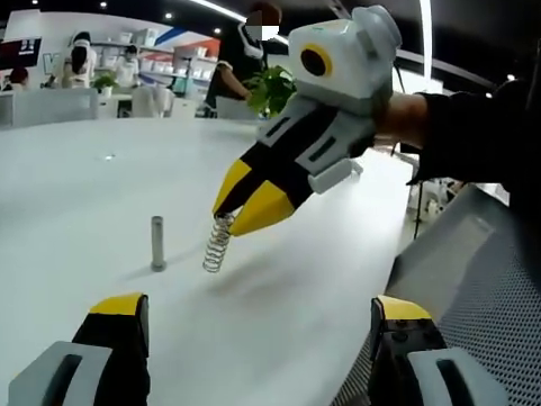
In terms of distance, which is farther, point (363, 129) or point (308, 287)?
point (308, 287)

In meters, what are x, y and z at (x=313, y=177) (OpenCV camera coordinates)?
(0.028, -0.017, 0.155)

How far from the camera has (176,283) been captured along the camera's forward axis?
204mm

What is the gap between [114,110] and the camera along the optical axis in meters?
2.227

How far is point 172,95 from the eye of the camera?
2661 mm

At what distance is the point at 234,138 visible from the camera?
0.917m

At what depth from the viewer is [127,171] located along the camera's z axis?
0.416 m

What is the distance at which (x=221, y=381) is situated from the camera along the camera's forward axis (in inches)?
5.01

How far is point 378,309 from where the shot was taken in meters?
0.091

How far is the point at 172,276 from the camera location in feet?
0.696

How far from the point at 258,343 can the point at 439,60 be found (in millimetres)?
5283

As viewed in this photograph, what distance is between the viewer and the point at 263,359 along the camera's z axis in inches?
6.02

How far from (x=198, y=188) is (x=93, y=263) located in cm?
25.3

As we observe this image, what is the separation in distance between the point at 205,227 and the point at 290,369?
20.9 centimetres

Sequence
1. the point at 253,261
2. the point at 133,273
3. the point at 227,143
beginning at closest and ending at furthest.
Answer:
the point at 133,273
the point at 253,261
the point at 227,143

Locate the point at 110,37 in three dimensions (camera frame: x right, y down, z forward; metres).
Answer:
(-3.501, -3.521, 3.348)

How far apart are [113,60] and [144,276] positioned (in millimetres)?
5726

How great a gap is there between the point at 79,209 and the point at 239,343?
0.913 ft

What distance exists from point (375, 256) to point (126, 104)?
309.7 centimetres

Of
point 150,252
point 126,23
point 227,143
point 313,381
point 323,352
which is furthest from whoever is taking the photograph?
point 126,23

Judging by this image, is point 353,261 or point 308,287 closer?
point 308,287

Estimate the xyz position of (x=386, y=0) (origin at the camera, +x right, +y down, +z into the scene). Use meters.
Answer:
(1.831, -3.116, 2.359)
